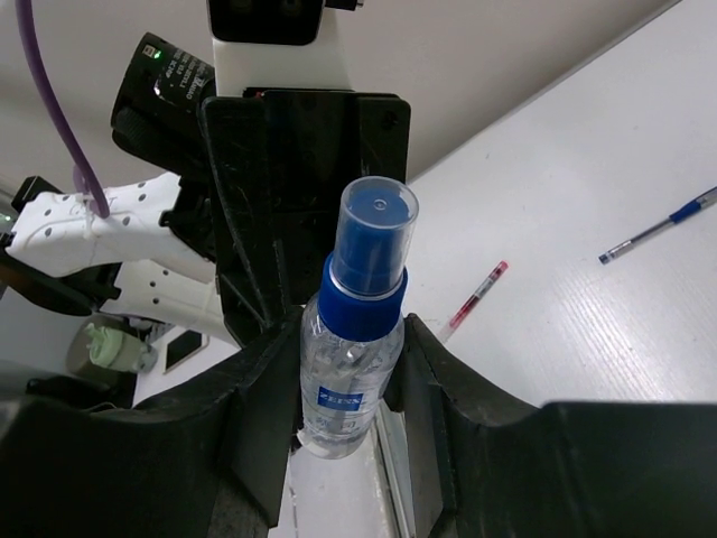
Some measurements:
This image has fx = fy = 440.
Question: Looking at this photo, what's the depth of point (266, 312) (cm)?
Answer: 16.1

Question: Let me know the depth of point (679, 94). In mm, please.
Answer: 548

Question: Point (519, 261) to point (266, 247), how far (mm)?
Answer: 476

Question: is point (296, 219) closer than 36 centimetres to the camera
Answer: Yes

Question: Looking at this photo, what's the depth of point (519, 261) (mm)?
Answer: 577

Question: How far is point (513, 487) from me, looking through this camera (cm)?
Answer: 4.3

